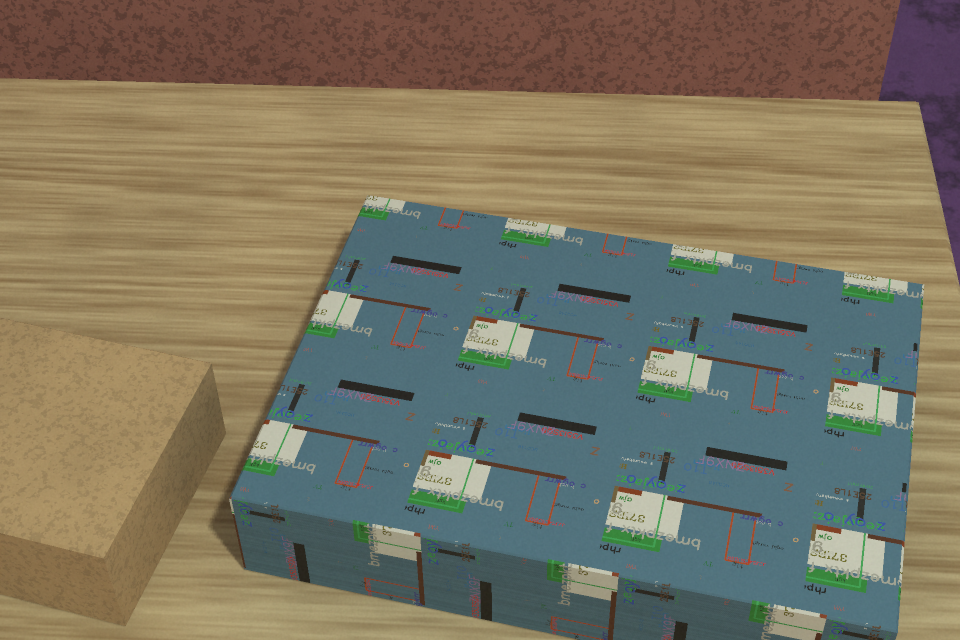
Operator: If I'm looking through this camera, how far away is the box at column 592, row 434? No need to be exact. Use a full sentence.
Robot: The range from the camera to the box at column 592, row 434 is 50 cm.
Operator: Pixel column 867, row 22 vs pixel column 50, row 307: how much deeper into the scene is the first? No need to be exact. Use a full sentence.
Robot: Measured from the camera, pixel column 867, row 22 sits behind pixel column 50, row 307 by 19 cm.
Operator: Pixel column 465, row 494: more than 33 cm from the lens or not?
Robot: yep
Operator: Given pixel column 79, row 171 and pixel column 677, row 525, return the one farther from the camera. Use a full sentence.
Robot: Looking at pixel column 79, row 171 and pixel column 677, row 525, the one further back is pixel column 79, row 171.
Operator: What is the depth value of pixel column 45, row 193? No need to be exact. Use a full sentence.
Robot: From the lens, pixel column 45, row 193 is about 65 cm away.
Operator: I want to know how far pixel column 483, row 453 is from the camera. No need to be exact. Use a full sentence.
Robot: The camera is separated from pixel column 483, row 453 by 50 cm.
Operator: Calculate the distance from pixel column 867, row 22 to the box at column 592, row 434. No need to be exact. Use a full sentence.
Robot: Pixel column 867, row 22 and the box at column 592, row 434 sit about 38 cm from each other.
